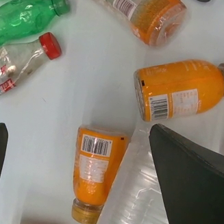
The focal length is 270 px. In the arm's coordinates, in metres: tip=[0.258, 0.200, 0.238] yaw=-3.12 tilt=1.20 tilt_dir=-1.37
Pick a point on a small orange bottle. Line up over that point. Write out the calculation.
Small orange bottle: at (97, 173)
Going straight down, the gripper lands at: (138, 149)
Gap right in the image ≈ -0.054 m
Gap up in the image ≈ -0.023 m
Image right, in the arm's axes = (cos(yaw), sin(yaw)) = (cos(-3.12), sin(-3.12)) = (-1.000, -0.022)
Image up, in the arm's axes = (-sin(yaw), cos(yaw)) = (0.022, -1.000)
Move = gap right * image right + gap up * image up = -0.054 * (-1.000, -0.022) + (-0.023) * (0.022, -1.000) = (0.053, 0.024) m
New position = tip + move = (0.258, 0.200) + (0.053, 0.024) = (0.311, 0.224) m
Distance to move = sqrt(0.053^2 + 0.024^2) = 0.058 m
Lined up before the move (within 0.02 m)? 0.058 >= 0.02, so no
